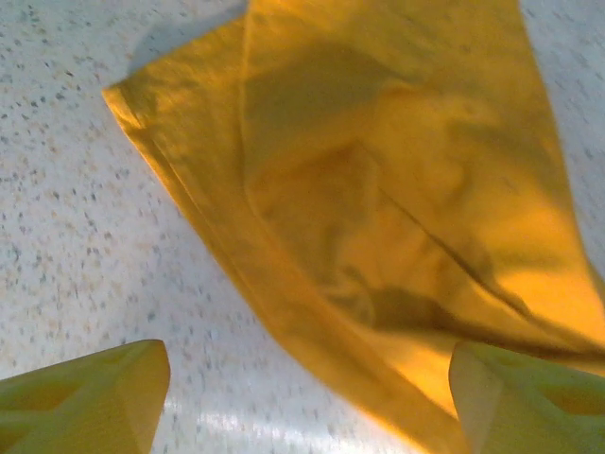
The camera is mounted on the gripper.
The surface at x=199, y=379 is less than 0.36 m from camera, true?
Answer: yes
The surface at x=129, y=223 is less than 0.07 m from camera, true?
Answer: no
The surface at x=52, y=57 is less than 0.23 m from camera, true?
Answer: yes
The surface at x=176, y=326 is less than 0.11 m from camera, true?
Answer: no
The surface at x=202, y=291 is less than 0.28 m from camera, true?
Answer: yes
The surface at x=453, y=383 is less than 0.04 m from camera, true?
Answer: no
